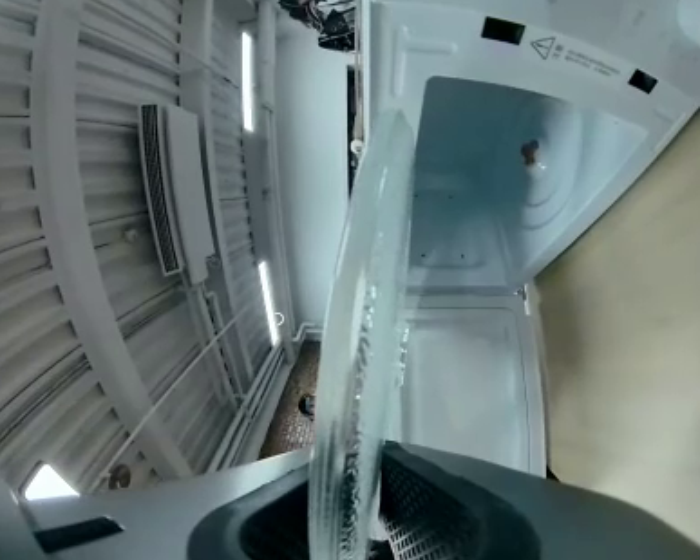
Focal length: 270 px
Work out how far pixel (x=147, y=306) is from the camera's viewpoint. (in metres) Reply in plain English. The estimated depth of pixel (x=147, y=306) from the camera is 2.22 m.
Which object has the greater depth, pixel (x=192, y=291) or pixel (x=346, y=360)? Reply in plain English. For pixel (x=192, y=291) versus pixel (x=346, y=360), the deeper object is pixel (x=192, y=291).
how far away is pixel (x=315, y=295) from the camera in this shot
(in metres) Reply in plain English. The z-distance from the camera to pixel (x=315, y=295) is 4.96 m.
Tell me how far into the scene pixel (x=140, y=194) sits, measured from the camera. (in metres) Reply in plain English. From the lens, pixel (x=140, y=194) is about 2.13 m away.
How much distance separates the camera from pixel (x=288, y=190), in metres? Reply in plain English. Along the camera's viewing axis, pixel (x=288, y=190) is 4.28 m out.
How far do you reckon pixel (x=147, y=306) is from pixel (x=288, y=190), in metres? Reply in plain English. Between pixel (x=147, y=306) and pixel (x=288, y=190), the distance is 2.78 m.
